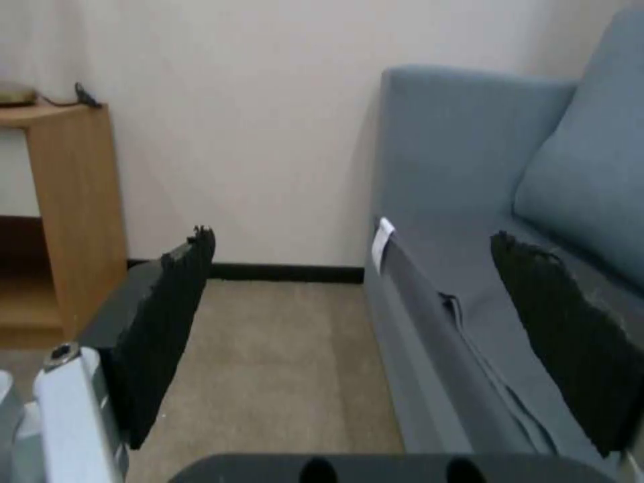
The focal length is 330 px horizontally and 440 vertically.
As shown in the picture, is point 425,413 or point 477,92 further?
point 477,92

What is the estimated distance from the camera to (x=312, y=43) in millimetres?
988

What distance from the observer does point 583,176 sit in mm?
720

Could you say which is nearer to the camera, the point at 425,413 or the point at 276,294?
the point at 425,413

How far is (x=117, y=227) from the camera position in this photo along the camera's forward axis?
103.0 cm

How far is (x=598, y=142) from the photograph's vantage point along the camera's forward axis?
719mm

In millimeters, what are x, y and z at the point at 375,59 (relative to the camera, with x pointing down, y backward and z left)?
(-426, -1011, -163)

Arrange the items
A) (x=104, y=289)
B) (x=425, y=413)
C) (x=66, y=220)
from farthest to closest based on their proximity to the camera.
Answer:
(x=104, y=289) > (x=66, y=220) > (x=425, y=413)

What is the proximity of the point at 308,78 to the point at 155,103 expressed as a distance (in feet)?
1.548

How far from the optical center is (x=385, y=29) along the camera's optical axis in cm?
99.0

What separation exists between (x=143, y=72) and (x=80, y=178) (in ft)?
0.986

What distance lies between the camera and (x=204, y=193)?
1.081 meters

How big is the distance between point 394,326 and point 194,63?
0.812 meters

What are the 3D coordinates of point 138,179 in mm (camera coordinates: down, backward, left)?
(-152, -1052, 596)

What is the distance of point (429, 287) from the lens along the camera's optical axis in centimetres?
54.9

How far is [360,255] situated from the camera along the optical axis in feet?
3.883

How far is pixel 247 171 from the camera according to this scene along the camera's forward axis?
3.520 feet

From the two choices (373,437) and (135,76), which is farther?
(135,76)

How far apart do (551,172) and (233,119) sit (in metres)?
0.892

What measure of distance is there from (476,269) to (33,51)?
1.252 metres

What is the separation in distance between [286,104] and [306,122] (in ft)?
0.245

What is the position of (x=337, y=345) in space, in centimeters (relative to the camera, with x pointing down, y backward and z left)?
(22.3, -94.2, -4.3)

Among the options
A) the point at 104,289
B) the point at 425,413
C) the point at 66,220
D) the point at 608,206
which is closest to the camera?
the point at 425,413
